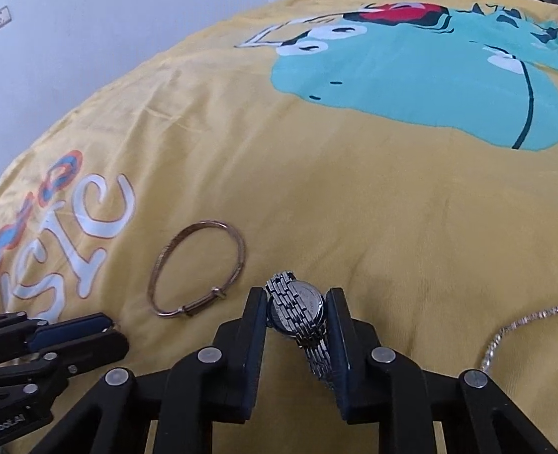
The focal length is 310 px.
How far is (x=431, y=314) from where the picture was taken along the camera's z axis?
11.3 cm

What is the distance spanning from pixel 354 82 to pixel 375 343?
237 mm

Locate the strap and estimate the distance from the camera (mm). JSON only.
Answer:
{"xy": [318, 357], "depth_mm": 107}

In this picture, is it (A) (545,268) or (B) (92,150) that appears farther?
(B) (92,150)

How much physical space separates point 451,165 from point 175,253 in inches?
6.85

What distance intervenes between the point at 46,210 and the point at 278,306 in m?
0.278

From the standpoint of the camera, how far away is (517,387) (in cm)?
8.0

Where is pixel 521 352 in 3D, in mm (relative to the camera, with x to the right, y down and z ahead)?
(97, 52, 88)

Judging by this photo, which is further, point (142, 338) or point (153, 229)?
point (153, 229)

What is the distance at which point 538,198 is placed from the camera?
12.5 centimetres

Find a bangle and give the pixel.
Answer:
[194, 306]

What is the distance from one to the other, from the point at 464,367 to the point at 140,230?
20.4cm

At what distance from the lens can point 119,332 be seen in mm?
149

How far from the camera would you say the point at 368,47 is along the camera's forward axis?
1.016 ft

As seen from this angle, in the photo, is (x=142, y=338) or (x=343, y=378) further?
(x=142, y=338)

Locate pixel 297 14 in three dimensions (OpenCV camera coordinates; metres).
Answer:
(0.033, -0.452, 0.542)

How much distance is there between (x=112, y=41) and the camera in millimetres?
1109

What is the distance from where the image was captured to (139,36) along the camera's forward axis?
47.75 inches

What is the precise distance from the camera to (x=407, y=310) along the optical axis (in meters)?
0.117

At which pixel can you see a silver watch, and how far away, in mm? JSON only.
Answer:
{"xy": [297, 302], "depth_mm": 116}
